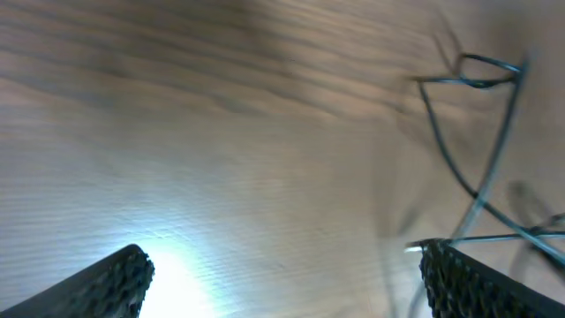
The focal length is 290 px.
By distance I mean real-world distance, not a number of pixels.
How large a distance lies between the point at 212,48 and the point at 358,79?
0.133m

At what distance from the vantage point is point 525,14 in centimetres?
37.2

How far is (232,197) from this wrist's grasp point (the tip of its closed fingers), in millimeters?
127

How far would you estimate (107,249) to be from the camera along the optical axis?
0.181m

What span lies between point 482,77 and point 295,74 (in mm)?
255

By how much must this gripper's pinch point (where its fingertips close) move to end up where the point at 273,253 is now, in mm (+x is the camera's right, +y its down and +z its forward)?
(-8, 44, 139)

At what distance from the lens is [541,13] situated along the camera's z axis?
15.29 inches

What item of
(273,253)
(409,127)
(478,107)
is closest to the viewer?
(273,253)

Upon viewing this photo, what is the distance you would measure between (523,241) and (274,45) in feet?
1.462

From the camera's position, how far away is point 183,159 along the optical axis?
19.9 cm

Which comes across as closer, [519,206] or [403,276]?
[403,276]

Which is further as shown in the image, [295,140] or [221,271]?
[295,140]

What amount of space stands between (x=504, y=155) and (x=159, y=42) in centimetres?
41.9

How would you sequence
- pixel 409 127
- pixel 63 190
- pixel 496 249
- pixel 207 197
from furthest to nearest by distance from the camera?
pixel 496 249
pixel 409 127
pixel 207 197
pixel 63 190

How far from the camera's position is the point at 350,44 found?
25.4 cm

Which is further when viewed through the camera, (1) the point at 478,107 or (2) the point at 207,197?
(1) the point at 478,107

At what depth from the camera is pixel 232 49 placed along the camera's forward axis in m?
0.209

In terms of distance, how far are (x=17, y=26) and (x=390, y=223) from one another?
31.8 cm

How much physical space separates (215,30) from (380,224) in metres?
0.227

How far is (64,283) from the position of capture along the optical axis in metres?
0.067

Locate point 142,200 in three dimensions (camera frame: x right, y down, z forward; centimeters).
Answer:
(-9.4, 2.7, 18.9)

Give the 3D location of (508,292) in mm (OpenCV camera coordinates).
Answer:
(51, 30, 64)

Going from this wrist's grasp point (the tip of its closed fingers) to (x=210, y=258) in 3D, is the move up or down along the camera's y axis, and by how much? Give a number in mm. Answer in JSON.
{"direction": "down", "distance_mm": 40}

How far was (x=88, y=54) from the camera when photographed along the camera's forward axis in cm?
17.1

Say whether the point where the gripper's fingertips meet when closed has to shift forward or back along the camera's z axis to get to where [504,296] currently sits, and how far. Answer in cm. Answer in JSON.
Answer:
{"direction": "back", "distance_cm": 3.1}

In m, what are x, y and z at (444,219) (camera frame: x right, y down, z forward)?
(0.183, 0.070, 0.326)

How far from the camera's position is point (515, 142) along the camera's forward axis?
38.0 centimetres
